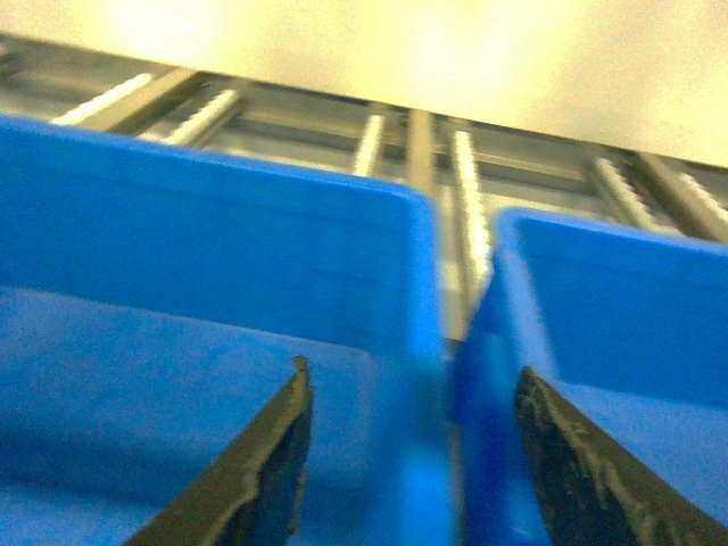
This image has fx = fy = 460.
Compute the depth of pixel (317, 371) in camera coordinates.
About 370 mm
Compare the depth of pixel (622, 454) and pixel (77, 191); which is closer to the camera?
Pixel (622, 454)
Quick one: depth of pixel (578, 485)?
About 74 mm
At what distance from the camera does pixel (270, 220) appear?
About 318 mm
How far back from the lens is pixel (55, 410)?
About 324 mm
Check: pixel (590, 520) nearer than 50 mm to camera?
No
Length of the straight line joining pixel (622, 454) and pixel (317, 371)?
About 312 mm
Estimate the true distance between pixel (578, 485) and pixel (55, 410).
About 366 mm
